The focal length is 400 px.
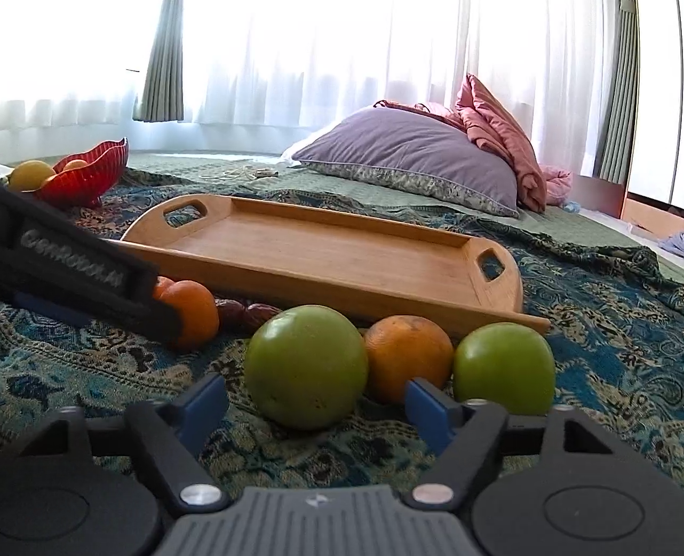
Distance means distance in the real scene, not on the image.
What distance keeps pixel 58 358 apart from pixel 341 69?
181.1cm

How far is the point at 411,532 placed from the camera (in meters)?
0.05

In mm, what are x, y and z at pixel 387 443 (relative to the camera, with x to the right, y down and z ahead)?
(21, 74, 167)

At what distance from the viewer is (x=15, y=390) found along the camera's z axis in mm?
145

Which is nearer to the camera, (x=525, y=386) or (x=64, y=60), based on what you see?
(x=525, y=386)

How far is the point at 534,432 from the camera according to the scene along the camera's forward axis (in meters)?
0.08

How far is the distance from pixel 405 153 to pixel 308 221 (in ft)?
2.16

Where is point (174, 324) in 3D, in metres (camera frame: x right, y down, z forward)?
(-0.074, 0.020, 0.164)

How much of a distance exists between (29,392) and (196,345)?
0.10 metres

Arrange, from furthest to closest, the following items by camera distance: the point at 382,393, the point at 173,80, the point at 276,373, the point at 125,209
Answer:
the point at 173,80 > the point at 125,209 > the point at 382,393 > the point at 276,373

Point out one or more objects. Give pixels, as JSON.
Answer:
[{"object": "oranges", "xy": [190, 313]}]

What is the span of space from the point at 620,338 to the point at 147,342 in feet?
1.28

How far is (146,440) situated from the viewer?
7.0 cm

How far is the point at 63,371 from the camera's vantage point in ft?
0.56

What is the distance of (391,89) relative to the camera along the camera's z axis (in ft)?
5.48

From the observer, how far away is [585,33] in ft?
4.57

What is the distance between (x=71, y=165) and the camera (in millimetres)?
517

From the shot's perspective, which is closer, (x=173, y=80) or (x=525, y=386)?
(x=525, y=386)
